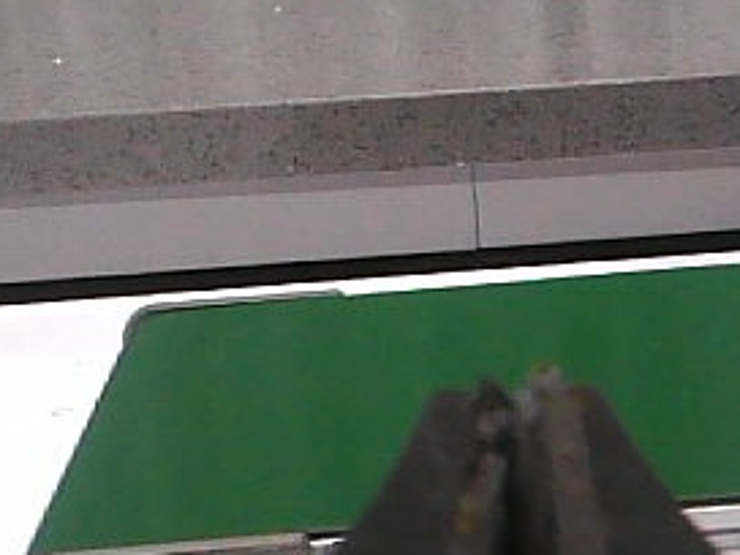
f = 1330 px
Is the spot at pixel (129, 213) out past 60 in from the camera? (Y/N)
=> N.
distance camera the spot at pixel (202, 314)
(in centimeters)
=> About 50 cm.
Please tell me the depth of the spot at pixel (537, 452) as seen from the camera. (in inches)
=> 4 in from the camera.
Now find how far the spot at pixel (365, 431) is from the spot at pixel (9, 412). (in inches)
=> Roughly 9 in in a straight line.
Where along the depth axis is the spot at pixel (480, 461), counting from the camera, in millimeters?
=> Estimated at 105 mm.
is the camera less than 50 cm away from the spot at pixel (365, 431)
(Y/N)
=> Y.
